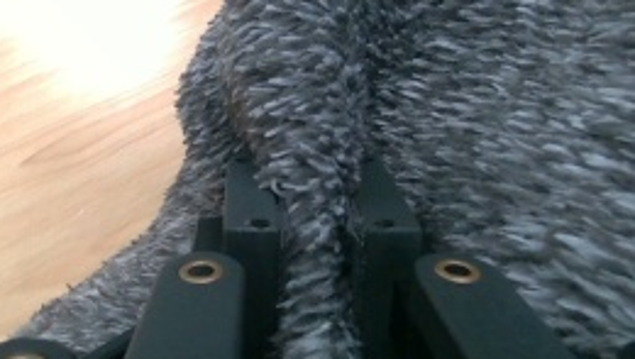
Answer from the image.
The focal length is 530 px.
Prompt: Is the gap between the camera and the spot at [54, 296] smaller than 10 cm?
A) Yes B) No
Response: B)

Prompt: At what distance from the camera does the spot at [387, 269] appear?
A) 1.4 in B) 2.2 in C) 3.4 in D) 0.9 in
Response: C)

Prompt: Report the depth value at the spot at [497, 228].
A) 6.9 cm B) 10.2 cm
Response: B)

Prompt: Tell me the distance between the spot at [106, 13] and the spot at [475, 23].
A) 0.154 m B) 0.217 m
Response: B)

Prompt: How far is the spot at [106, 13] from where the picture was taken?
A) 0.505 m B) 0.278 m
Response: B)

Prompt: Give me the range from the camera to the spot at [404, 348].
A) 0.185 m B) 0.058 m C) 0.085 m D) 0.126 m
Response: C)

